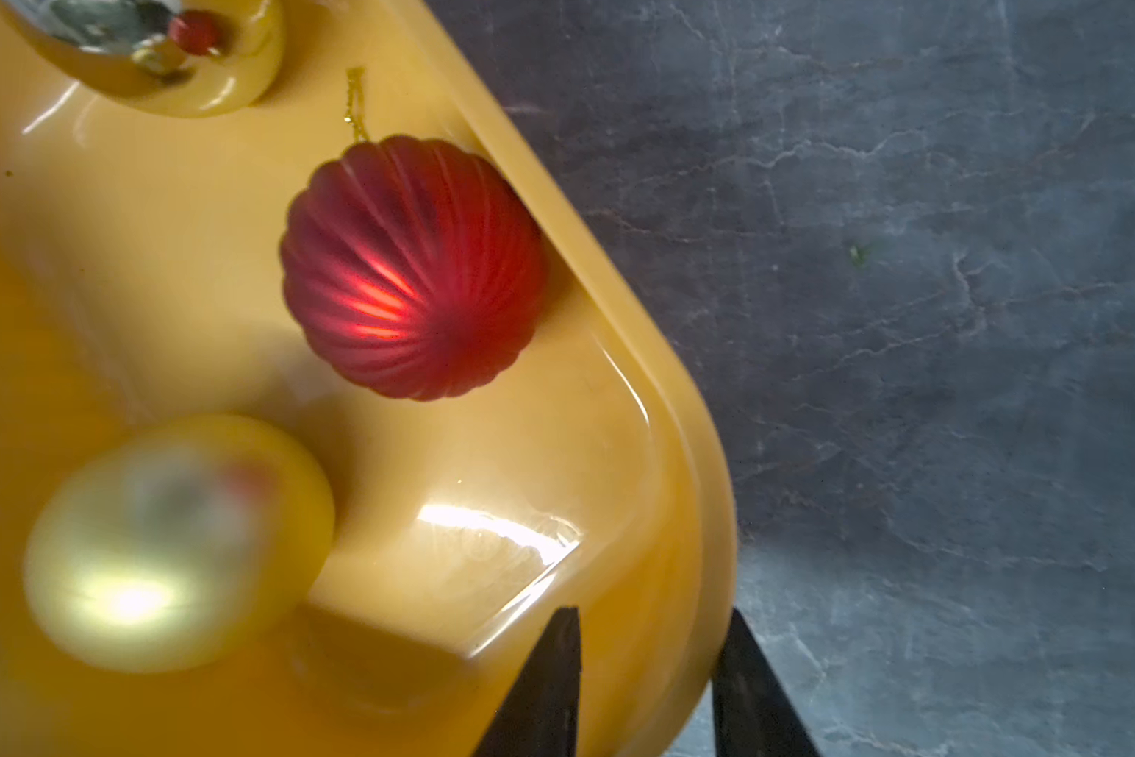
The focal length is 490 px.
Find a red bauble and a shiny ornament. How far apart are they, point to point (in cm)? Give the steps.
Red bauble: pixel (414, 247), depth ≈ 10.4 cm
Shiny ornament: pixel (184, 535), depth ≈ 11.5 cm
Gap across the image ≈ 8.5 cm
Depth gap = 11.5 - 10.4 = 1.1 cm
Straight-line distance = sqrt(gap across the image^2 + depth gap^2) = sqrt(8.5^2 + 1.1^2) = 8.6 cm
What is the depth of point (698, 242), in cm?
14.5
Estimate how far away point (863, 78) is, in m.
0.141
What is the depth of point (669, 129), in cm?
14.6
